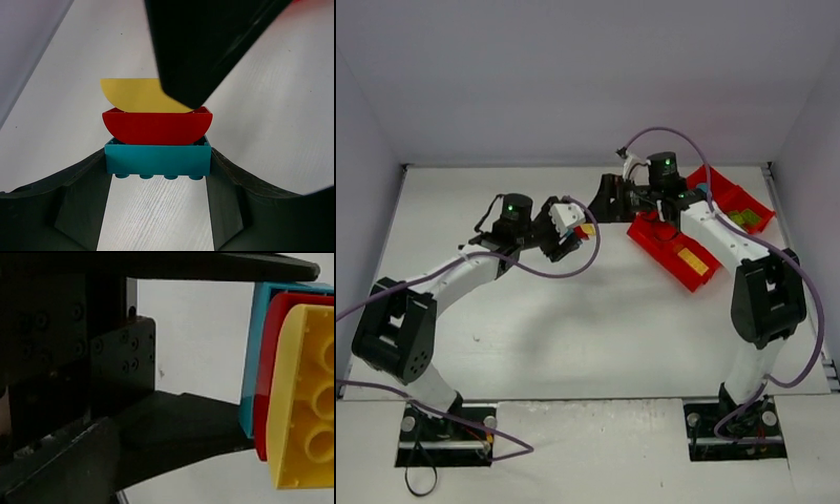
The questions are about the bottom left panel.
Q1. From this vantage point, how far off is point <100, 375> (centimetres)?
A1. 21.4

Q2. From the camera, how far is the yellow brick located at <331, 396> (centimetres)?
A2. 15.3

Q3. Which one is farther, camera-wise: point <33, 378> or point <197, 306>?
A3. point <197, 306>

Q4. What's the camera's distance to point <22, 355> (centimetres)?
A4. 17.4

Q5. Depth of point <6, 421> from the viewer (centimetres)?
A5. 17.9

